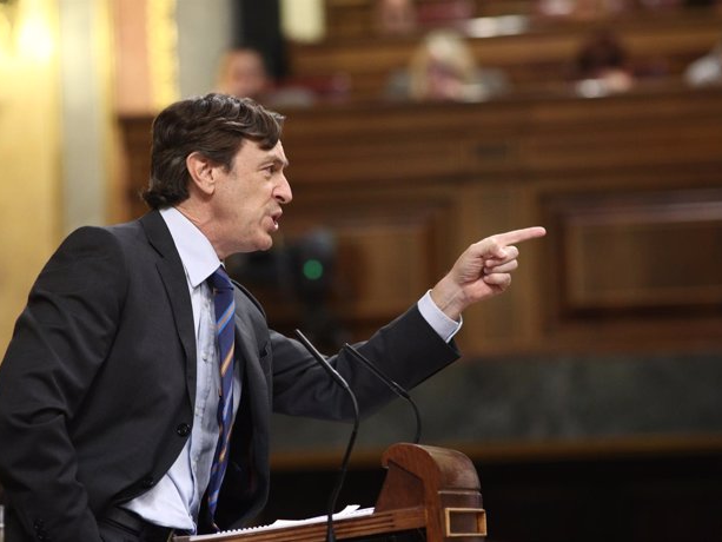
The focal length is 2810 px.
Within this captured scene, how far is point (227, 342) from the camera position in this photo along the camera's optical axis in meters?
4.70

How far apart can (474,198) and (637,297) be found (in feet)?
2.62

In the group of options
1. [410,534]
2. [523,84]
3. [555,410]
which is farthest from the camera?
[523,84]

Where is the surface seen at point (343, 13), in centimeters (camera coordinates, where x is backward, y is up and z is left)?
(-1919, 176, 12)

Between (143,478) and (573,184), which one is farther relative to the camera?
(573,184)

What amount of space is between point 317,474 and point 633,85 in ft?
7.10

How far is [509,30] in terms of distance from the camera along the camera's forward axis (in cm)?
1616

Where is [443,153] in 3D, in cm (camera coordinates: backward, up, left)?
(-1160, 48, -34)

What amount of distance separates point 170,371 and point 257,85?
9.15 meters

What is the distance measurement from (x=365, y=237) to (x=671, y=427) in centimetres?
153

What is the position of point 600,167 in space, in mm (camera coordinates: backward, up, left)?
(-11515, 423, -981)

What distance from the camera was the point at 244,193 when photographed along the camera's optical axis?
4.82 m

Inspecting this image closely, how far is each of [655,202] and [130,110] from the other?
259cm

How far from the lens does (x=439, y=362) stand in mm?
5016

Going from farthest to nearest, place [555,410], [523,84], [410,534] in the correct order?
[523,84] > [555,410] > [410,534]

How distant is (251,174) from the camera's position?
4.84 meters

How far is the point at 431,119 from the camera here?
1166 centimetres

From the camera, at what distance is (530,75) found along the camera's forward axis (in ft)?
53.0

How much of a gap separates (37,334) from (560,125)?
293 inches

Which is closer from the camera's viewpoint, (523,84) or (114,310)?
(114,310)

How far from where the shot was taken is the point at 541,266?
11.3 m

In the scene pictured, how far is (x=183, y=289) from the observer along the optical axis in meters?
4.64

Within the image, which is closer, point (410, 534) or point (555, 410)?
point (410, 534)
